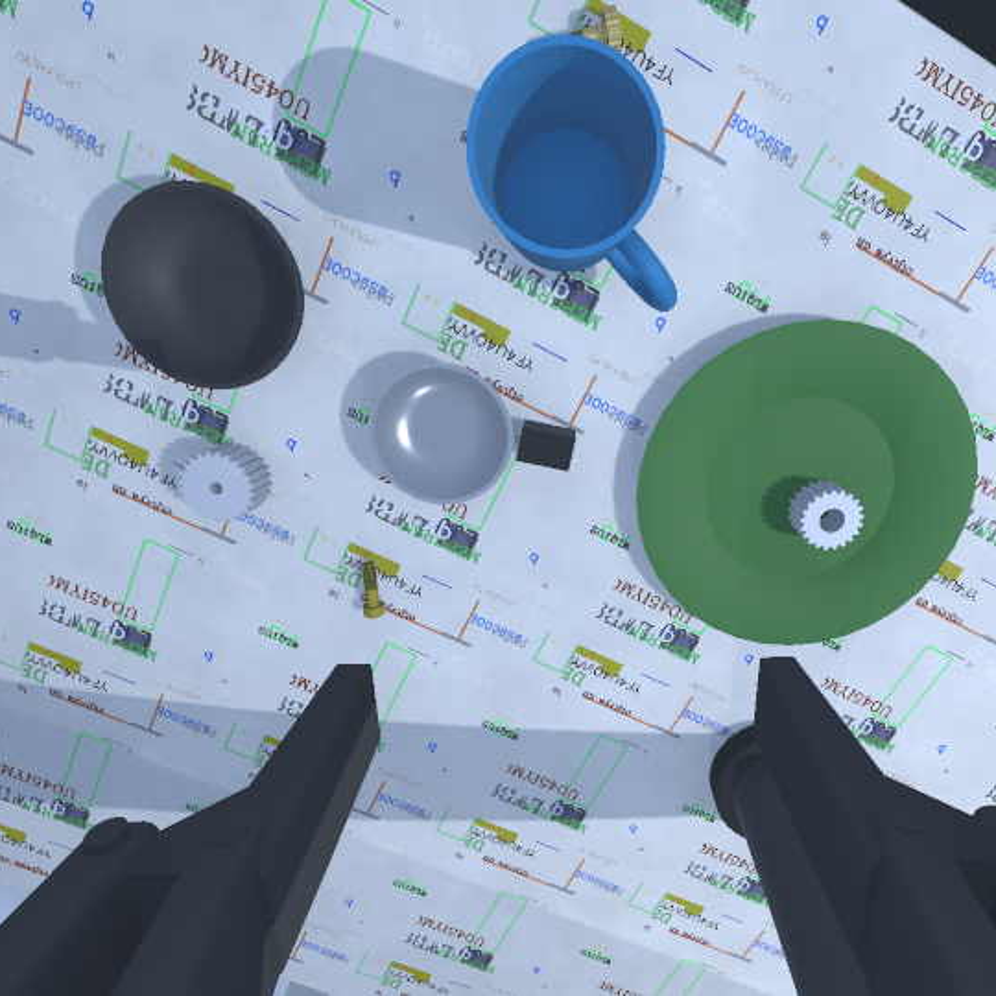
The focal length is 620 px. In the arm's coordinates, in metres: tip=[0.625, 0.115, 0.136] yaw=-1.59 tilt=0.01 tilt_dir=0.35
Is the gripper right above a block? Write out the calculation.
Block: pixel (546, 445)
Going straight down, the gripper lands at: (564, 444)
Gap right in the picture ≈ -0.009 m
Gap up in the picture ≈ 0.000 m
Picture right, in the arm's axes = (cos(yaw), sin(yaw)) = (cos(-1.59), sin(-1.59)) = (-0.019, -1.000)
Picture up, in the arm's axes = (-sin(yaw), cos(yaw)) = (1.000, -0.019)
Move = gap right · picture right + gap up · picture up = -0.009 · (-0.019, -1.000) + 0.000 · (1.000, -0.019) = (0.000, 0.009) m
Target = tip + move = (0.625, 0.115) + (0.000, 0.009) = (0.625, 0.124) m
Length of the move = √(0.000² + 0.009²) = 0.009 m
Lined up (within 0.02 m)? 0.009 < 0.02, so yes
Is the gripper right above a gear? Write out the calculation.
Gear: pixel (832, 521)
Going straight down, the gripper lands at: (564, 444)
Gap right in the picture ≈ 0.157 m
Gap up in the picture ≈ -0.051 m
Picture right, in the arm's axes = (cos(yaw), sin(yaw)) = (cos(-1.59), sin(-1.59)) = (-0.019, -1.000)
Picture up, in the arm's axes = (-sin(yaw), cos(yaw)) = (1.000, -0.019)
Move = gap right · picture right + gap up · picture up = 0.157 · (-0.019, -1.000) + (-0.051) · (1.000, -0.019) = (-0.054, -0.156) m
Target = tip + move = (0.625, 0.115) + (-0.054, -0.156) = (0.571, -0.041) m
Length of the move = √((-0.054)² + (-0.156)²) = 0.165 m
Lined up (within 0.02 m)? 0.165 ≥ 0.02, so no
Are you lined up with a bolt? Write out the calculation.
Bolt: pixel (371, 591)
Going straight down, the gripper lands at: (564, 444)
Gap right in the picture ≈ -0.119 m
Gap up in the picture ≈ -0.092 m
Picture right, in the arm's axes = (cos(yaw), sin(yaw)) = (cos(-1.59), sin(-1.59)) = (-0.019, -1.000)
Picture up, in the arm's axes = (-sin(yaw), cos(yaw)) = (1.000, -0.019)
Move = gap right · picture right + gap up · picture up = -0.119 · (-0.019, -1.000) + (-0.092) · (1.000, -0.019) = (-0.090, 0.121) m
Target = tip + move = (0.625, 0.115) + (-0.090, 0.121) = (0.535, 0.236) m
Length of the move = √((-0.090)² + 0.121²) = 0.151 m
Lined up (within 0.02 m)? 0.151 ≥ 0.02, so no
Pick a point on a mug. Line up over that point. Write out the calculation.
Mug: pixel (572, 159)
Going straight down, the gripper lands at: (564, 444)
Gap right in the picture ≈ 0.006 m
Gap up in the picture ≈ 0.142 m
Picture right, in the arm's axes = (cos(yaw), sin(yaw)) = (cos(-1.59), sin(-1.59)) = (-0.019, -1.000)
Picture up, in the arm's axes = (-sin(yaw), cos(yaw)) = (1.000, -0.019)
Move = gap right · picture right + gap up · picture up = 0.006 · (-0.019, -1.000) + 0.142 · (1.000, -0.019) = (0.142, -0.009) m
Target = tip + move = (0.625, 0.115) + (0.142, -0.009) = (0.767, 0.106) m
Length of the move = √(0.142² + (-0.009)²) = 0.142 m
Lined up already (within 0.02 m)? 0.142 ≥ 0.02, so no
